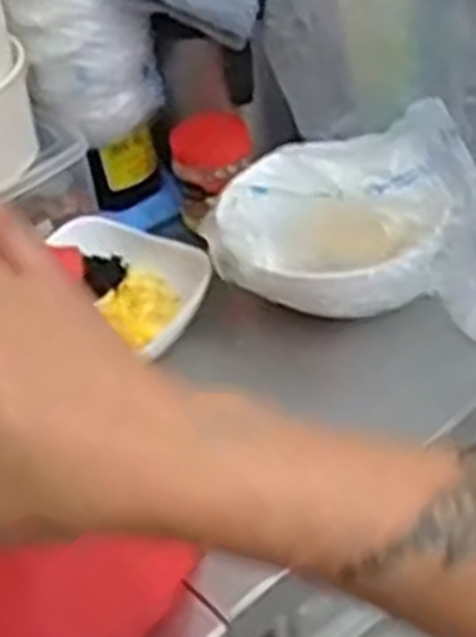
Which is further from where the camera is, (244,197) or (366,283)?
(244,197)

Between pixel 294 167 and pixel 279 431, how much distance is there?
53.0 cm

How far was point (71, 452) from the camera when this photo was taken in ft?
1.019

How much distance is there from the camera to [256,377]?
795mm

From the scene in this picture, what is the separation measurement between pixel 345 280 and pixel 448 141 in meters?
0.159

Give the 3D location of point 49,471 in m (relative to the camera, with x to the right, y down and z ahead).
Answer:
(-0.054, 0.044, 0.311)

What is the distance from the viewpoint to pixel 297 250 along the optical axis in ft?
2.551

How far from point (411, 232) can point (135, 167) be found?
27.1 cm

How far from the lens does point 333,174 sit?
82.0 cm

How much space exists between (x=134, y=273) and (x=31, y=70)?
17.6 cm

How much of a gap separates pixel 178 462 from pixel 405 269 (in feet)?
1.438

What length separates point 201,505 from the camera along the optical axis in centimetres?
30.8

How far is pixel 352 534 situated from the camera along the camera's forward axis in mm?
306

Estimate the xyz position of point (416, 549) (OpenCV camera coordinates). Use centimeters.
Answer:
(5.2, 6.7, 30.7)

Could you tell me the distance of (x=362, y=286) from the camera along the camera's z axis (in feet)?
2.338

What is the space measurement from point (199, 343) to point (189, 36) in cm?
25.3

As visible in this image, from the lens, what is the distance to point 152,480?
12.16 inches

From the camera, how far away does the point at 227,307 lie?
0.782 metres

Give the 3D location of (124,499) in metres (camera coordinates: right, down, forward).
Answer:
(-0.033, 0.052, 0.310)
